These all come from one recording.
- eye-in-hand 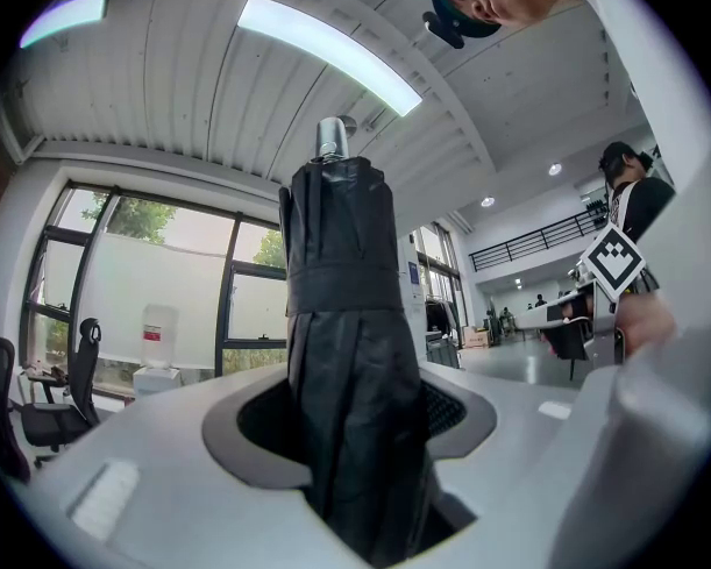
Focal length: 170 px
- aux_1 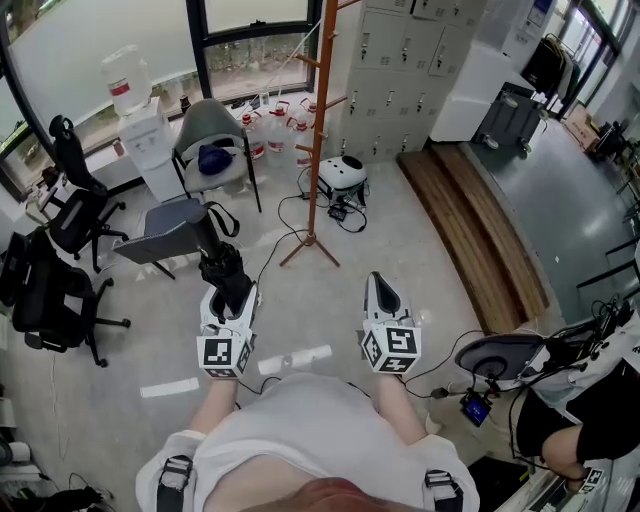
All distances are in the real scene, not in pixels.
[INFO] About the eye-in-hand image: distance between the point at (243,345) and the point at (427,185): 9.5 feet
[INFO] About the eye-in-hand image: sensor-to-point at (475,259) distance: 22.3 feet
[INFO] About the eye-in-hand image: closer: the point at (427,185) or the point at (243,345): the point at (243,345)
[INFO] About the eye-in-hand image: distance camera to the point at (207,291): 4.8 feet
